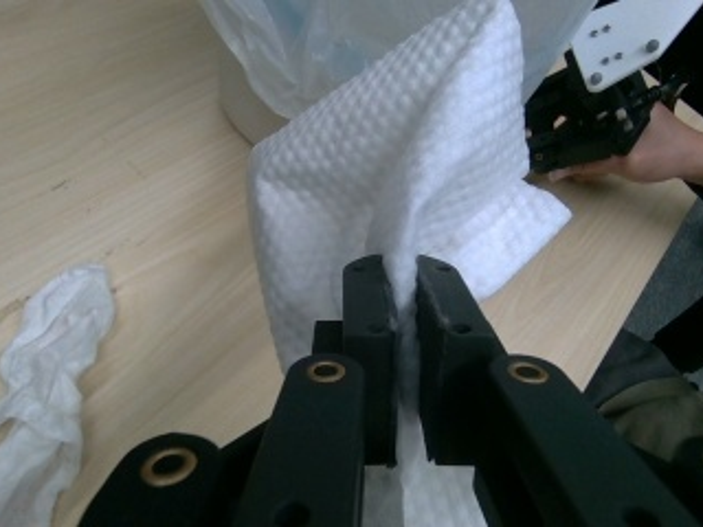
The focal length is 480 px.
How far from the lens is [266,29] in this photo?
0.224 metres

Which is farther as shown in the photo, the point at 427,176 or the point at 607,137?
the point at 607,137

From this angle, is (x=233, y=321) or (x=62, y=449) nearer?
(x=62, y=449)

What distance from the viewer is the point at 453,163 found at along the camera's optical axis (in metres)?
0.116

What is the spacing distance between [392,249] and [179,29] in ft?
1.228

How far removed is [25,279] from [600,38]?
368 mm

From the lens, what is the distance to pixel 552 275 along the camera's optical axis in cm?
37.8

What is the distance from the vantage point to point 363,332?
7.9 centimetres

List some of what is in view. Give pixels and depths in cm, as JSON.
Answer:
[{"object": "white waffle-textured paper towel", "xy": [416, 187], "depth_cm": 11.0}]

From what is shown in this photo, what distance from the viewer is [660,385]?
1.565 ft

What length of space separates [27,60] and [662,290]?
1.474m

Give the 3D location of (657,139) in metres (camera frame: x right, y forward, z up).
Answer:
(0.230, 0.354, 0.093)

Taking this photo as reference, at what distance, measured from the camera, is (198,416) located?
0.870 feet

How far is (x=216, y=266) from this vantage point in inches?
12.11

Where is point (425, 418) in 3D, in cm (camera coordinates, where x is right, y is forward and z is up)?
(1.3, 8.6, -2.8)

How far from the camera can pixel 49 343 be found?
0.249 meters

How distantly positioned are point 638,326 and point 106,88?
4.299ft
